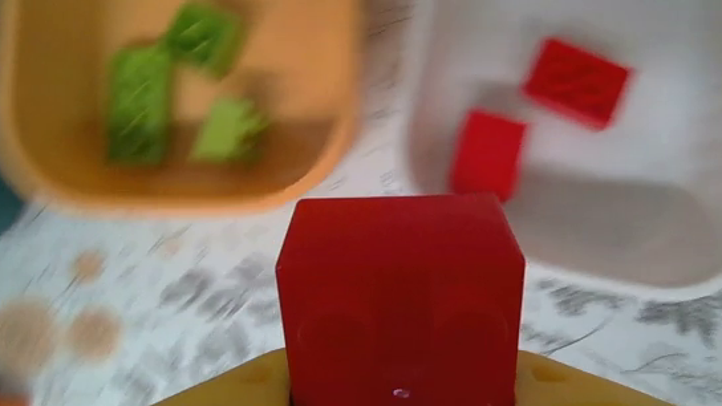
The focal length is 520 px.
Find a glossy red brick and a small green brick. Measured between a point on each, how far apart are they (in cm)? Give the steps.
Glossy red brick: pixel (572, 81), depth ≈ 25.7 cm
Small green brick: pixel (203, 37), depth ≈ 27.2 cm
Gap in the image plane ≈ 19.1 cm
Depth gap = 27.2 − 25.7 = 1.5 cm
Straight-line distance = √(gap in the image plane² + depth gap²) = √(19.1² + 1.5²) = 19.2 cm
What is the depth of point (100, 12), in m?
0.285
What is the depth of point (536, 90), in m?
0.256
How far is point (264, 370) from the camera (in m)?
0.082
